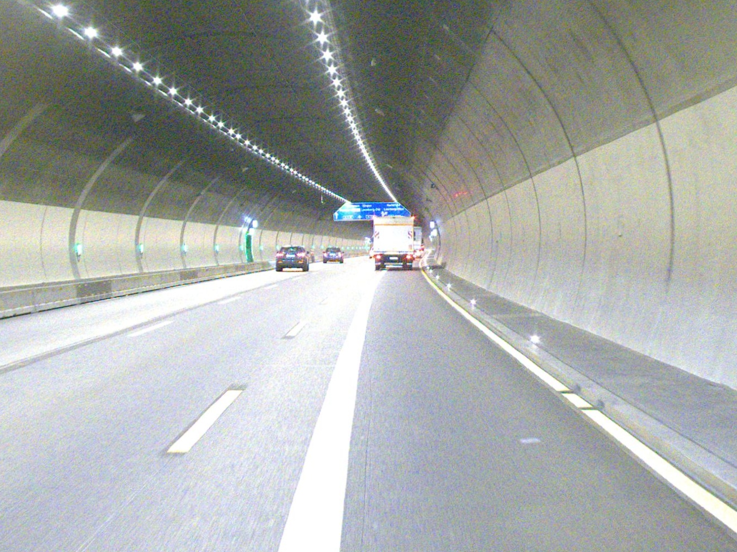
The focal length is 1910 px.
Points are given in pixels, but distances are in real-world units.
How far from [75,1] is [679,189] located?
2634 cm

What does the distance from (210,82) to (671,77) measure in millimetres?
52970

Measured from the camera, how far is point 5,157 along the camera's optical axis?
6046 centimetres

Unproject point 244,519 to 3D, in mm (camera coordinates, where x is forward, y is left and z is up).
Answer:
(10644, 691, -1347)

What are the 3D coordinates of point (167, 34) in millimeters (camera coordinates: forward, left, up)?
(58674, 6163, 7354)

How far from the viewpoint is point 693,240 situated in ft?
78.1

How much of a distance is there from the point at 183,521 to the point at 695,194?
1408 centimetres

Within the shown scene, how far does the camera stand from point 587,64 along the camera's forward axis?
29.4m

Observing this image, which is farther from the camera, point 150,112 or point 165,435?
point 150,112

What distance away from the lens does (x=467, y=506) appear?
1135cm

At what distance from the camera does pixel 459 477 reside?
12673mm

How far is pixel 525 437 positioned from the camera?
1520 cm

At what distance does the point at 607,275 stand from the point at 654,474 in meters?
19.8

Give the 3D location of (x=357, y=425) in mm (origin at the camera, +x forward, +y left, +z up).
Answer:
(16132, 90, -1256)

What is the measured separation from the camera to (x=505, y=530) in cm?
1038

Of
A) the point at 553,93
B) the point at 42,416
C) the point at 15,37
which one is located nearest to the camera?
the point at 42,416

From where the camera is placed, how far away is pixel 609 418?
16919mm

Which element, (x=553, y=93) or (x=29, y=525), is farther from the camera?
(x=553, y=93)

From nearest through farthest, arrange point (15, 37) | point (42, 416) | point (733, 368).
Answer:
point (42, 416)
point (733, 368)
point (15, 37)

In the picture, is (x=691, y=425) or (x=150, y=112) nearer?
(x=691, y=425)

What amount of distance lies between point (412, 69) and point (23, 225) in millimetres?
17825

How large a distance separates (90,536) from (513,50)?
26249 millimetres

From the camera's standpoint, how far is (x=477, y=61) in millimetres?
41985
